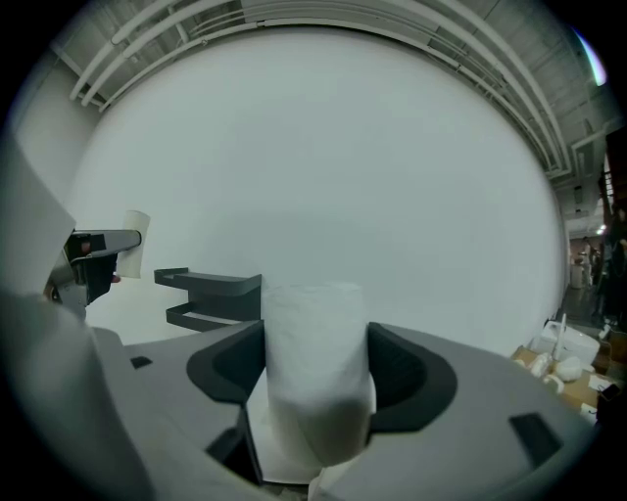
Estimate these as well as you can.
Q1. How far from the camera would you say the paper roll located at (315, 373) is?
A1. I'd estimate 6.3 cm.

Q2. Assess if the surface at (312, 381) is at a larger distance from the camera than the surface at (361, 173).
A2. No.

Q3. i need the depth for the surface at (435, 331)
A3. 27.8 cm.

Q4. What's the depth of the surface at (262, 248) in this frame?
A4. Looks like 27.3 cm.

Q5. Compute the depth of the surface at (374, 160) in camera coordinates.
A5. Approximately 30.0 cm.

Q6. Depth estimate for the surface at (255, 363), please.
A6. The surface at (255, 363) sits about 6.7 cm away.

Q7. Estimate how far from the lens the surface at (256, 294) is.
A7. That's 26.6 cm.

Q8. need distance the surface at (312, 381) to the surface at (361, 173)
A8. I get 34.5 cm.

